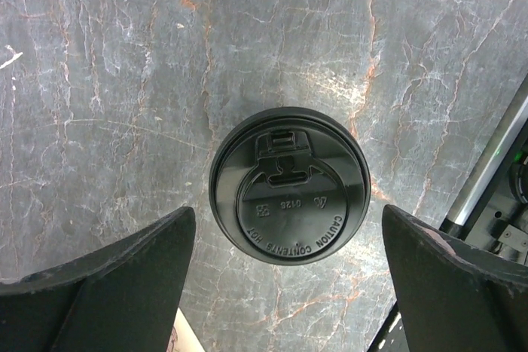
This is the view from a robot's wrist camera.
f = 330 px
Quick check: fingertips to the lid, along the approach axis, how far? Round it. Reply in plain English.
Answer:
Around 2 cm to go.
